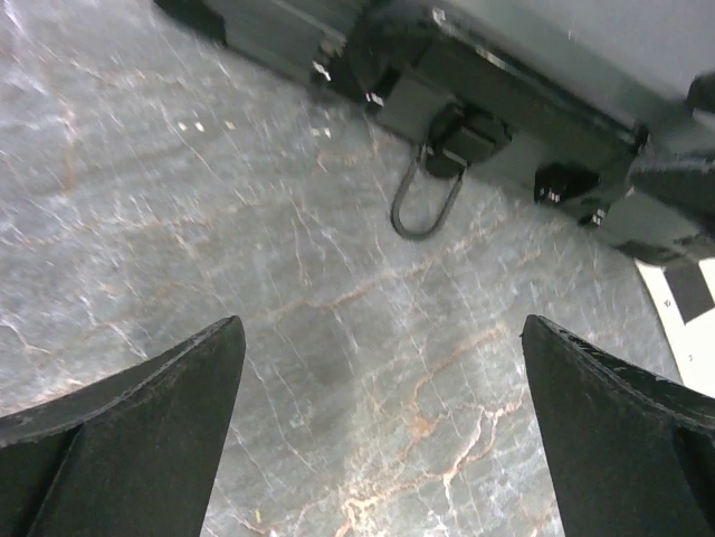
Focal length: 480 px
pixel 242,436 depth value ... 8 inches
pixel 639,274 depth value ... 12 inches
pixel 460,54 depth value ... 7 inches
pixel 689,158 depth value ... 6 inches
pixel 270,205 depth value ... 9 inches
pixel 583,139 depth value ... 7 inches
